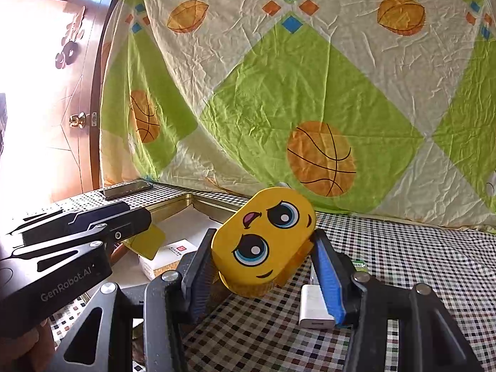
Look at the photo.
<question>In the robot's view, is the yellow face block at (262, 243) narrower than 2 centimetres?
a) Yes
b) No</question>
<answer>b) No</answer>
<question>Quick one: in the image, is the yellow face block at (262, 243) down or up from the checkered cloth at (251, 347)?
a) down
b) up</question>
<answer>b) up</answer>
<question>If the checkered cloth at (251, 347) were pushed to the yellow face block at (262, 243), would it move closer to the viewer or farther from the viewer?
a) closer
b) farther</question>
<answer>a) closer</answer>
